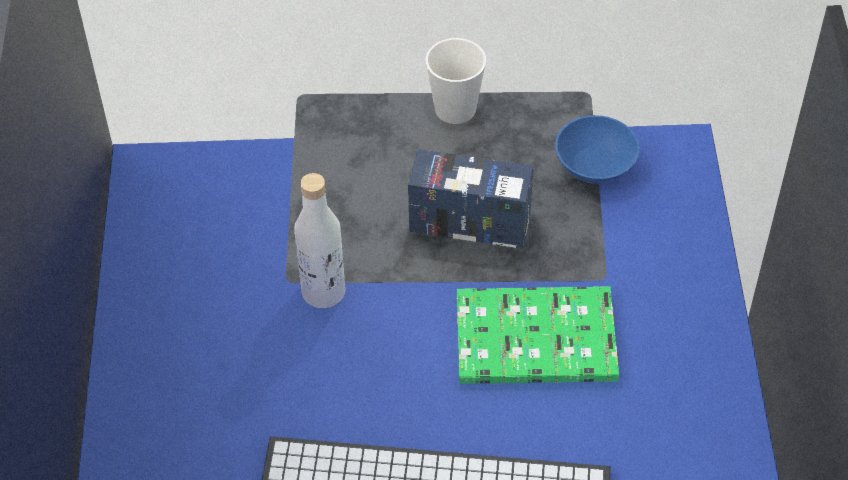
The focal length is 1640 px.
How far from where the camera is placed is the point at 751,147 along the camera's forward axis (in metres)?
3.29

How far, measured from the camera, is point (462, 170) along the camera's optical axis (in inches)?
88.13

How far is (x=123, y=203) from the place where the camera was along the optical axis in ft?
7.69

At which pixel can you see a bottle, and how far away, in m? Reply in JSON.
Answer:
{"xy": [319, 246], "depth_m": 2.120}

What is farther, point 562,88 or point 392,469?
point 562,88

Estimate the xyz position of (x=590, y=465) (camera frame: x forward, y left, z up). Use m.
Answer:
(2.059, -0.209, -0.283)

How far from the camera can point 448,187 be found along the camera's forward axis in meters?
2.22

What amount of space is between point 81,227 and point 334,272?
1.117 feet

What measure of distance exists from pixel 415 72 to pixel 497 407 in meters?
1.42

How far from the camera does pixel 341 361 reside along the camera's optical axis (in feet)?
7.14

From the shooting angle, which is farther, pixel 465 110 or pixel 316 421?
pixel 465 110

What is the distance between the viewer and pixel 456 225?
2274 millimetres

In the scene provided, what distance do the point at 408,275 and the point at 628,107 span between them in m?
1.22

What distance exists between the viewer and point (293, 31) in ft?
11.48

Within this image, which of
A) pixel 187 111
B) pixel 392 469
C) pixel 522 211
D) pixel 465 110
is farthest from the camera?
pixel 187 111

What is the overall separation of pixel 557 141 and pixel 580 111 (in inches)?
4.42

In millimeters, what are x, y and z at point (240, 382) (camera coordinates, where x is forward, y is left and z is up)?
(2157, 241, -187)

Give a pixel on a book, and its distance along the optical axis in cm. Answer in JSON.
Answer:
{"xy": [536, 335], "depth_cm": 217.8}

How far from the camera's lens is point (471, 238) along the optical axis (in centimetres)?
229.1
